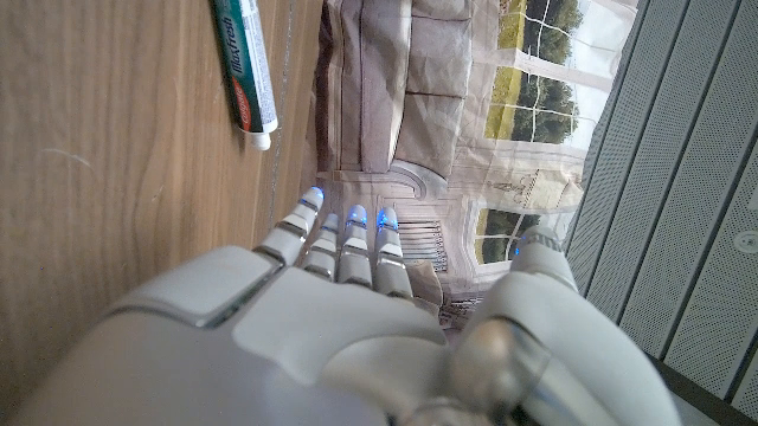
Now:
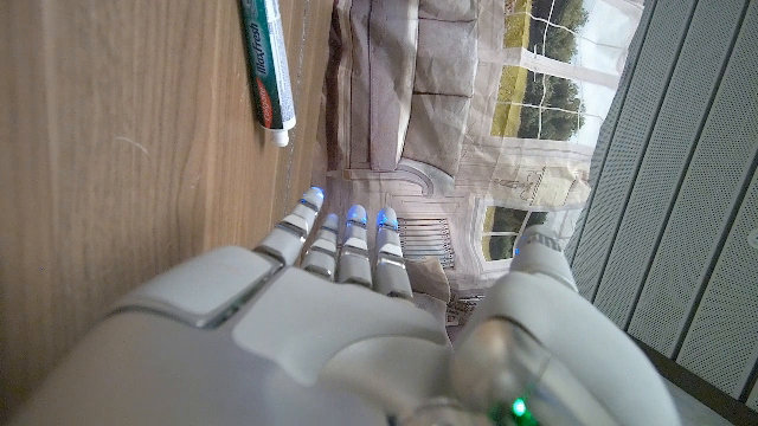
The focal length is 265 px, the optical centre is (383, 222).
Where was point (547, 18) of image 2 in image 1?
[542, 19]
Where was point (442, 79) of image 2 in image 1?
[435, 79]
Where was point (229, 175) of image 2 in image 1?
[201, 183]
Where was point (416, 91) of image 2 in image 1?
[408, 91]
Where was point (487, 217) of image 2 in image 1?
[480, 219]
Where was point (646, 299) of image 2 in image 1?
[635, 301]
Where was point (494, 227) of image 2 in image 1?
[487, 230]
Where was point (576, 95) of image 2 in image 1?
[570, 97]
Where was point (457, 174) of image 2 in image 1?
[450, 176]
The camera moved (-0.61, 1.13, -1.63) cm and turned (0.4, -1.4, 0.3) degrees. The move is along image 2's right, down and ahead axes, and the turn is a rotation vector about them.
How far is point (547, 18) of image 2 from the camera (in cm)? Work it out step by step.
In image 1: (542, 19)
Lens distortion: small, but non-square pixels can throw off triangulation
Estimated depth ≈ 64.9 cm
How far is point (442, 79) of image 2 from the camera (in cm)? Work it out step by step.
In image 1: (435, 79)
Lens distortion: small, but non-square pixels can throw off triangulation
Estimated depth ≈ 64.8 cm
